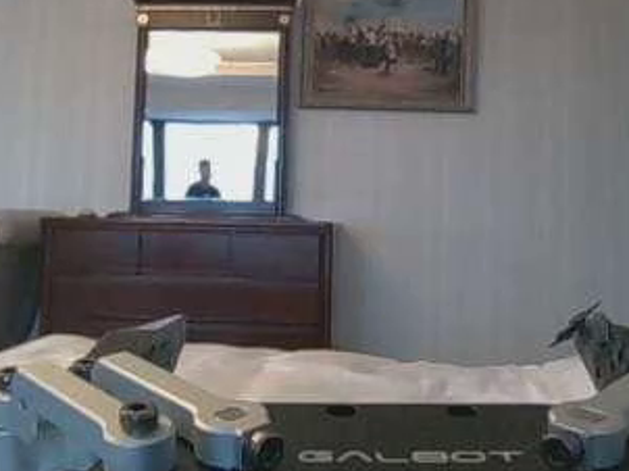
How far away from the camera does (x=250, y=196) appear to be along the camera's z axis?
375.6 cm

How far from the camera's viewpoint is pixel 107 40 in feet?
12.529

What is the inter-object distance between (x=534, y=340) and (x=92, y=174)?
2165 millimetres

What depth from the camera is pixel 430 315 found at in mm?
3741

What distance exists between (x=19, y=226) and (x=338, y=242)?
1.367 m

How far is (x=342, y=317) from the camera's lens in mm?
3768

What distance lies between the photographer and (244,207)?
3757 millimetres

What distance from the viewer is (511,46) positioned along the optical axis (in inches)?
145.36

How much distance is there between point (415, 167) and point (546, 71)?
75.5cm

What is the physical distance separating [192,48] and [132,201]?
0.756m

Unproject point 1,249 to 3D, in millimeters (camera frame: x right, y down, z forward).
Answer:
(-1231, 48, 3268)

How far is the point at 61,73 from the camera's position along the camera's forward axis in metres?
3.835

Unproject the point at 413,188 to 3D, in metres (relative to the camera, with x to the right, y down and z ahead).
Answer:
(0.456, -0.219, 3.739)

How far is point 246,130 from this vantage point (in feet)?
12.321

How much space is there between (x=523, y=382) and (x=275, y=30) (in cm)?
254.8

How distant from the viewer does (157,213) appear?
3778mm

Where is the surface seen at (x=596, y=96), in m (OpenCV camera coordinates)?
(1.302, -0.638, 3.671)

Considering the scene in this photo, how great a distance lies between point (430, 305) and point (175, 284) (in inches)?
45.65
